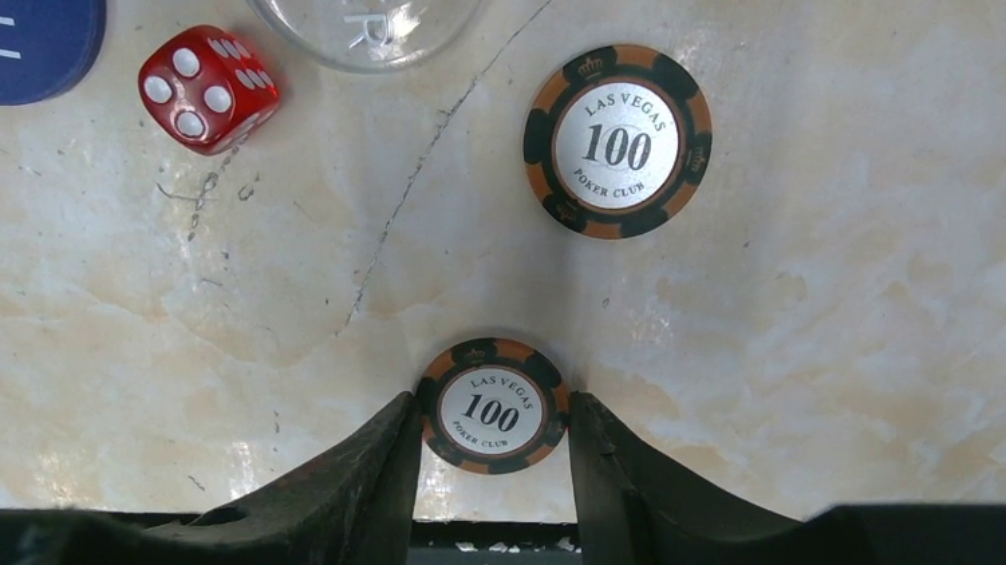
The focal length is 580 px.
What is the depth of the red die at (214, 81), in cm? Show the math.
Actual size: about 2.2 cm
Edges: (161, 125), (252, 52)
Size in the image = sqrt((252 - 161)^2 + (125 - 52)^2) = 117 px
Depth = focal length * actual size / size in the image = 580 * 2.2 / 117 = 10.9 cm
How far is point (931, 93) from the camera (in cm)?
12.1
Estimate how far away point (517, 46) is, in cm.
11.7
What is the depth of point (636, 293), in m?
0.139
